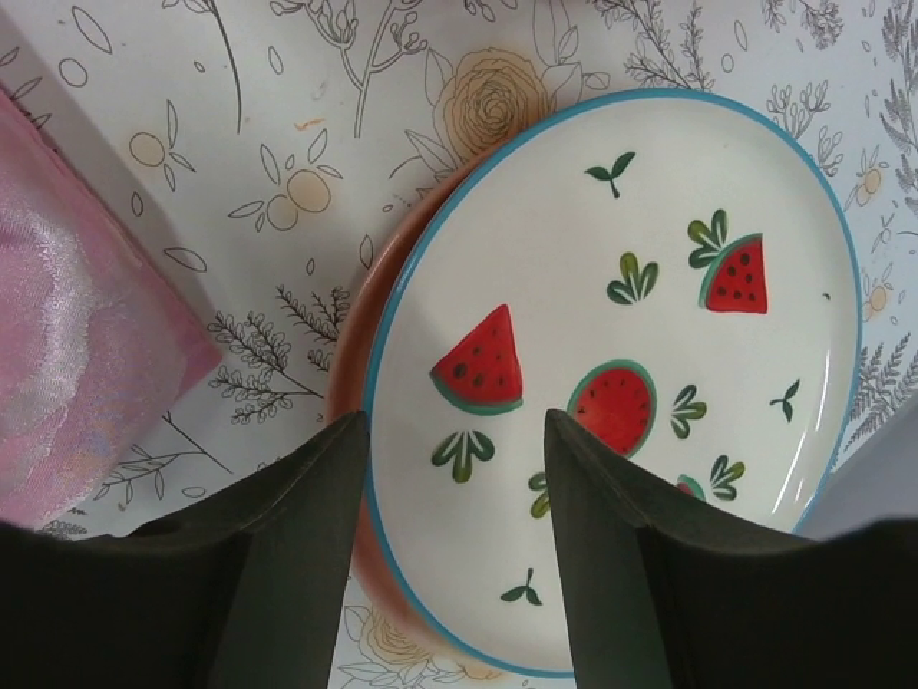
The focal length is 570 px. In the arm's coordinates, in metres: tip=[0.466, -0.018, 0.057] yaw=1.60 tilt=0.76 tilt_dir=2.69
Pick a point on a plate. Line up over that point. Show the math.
Plate: pixel (641, 272)
Spot straight below the gripper: (423, 399)
Error right in the image ≈ 0.081 m
Error up in the image ≈ 0.036 m
Image right, in the arm's axes = (cos(yaw), sin(yaw)) = (cos(1.60), sin(1.60)) = (-0.029, 1.000)
Image up, in the arm's axes = (-sin(yaw), cos(yaw)) = (-1.000, -0.029)
Move = error right · image right + error up · image up = 0.081 · (-0.029, 1.000) + 0.036 · (-1.000, -0.029) = (-0.038, 0.080) m
Goal = tip + move = (0.466, -0.018) + (-0.038, 0.080) = (0.428, 0.062) m
Distance to move = √((-0.038)² + 0.080²) = 0.089 m
Already lined up (within 0.02 m)? 0.089 ≥ 0.02, so no
